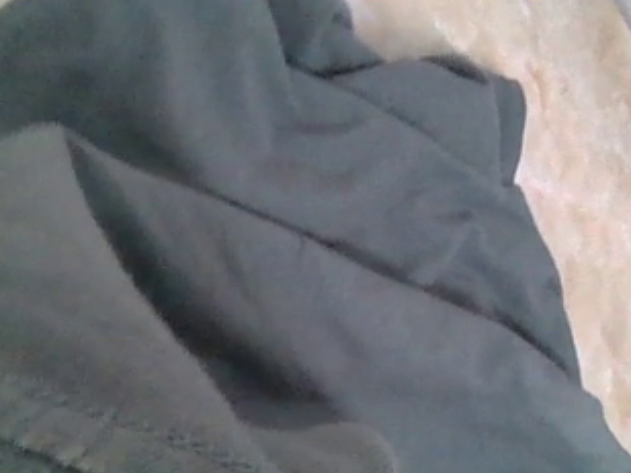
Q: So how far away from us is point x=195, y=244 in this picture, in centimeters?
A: 27.4 cm.
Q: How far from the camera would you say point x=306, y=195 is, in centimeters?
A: 31.1 cm.
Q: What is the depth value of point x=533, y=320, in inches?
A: 16.2 in.
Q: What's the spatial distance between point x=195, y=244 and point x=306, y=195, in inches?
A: 2.2 in.
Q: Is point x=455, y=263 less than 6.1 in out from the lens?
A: No.
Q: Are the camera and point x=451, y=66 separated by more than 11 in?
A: Yes.
